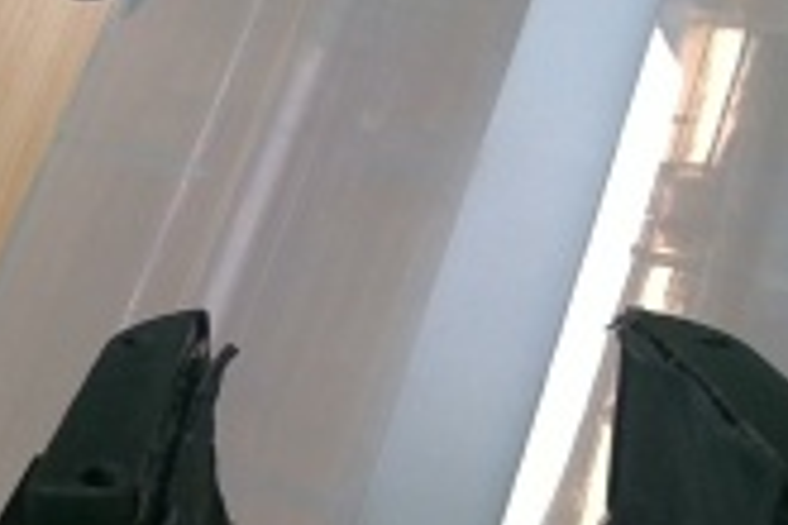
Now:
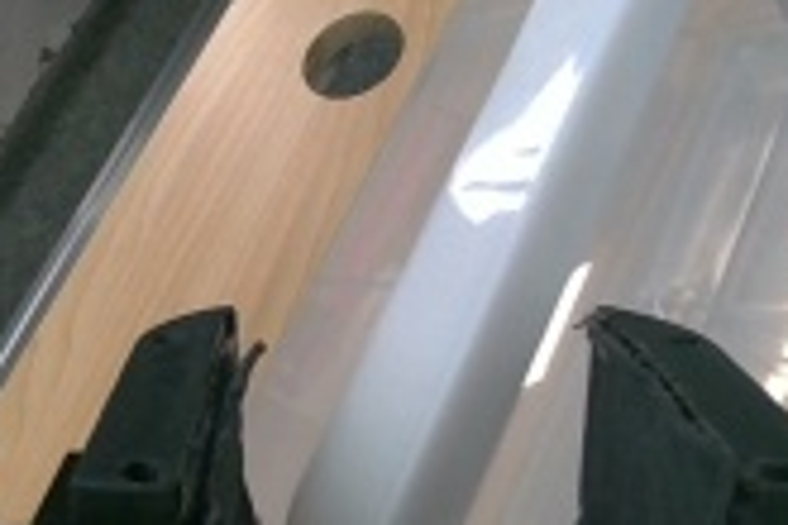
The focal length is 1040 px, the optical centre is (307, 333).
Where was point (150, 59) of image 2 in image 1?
out of view
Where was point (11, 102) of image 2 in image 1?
out of view
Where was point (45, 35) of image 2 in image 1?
out of view
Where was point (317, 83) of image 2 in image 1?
out of view
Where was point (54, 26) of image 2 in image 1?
out of view
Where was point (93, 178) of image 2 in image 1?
out of view
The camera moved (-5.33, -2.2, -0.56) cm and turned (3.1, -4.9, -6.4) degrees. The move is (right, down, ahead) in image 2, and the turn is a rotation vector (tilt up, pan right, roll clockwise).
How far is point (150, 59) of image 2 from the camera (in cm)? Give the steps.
Same point in image 1: out of view, so can't triangulate
Depth ≈ 146.6 cm
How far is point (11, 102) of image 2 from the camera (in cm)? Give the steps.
Same point in image 1: out of view, so can't triangulate
Depth ≈ 153.9 cm
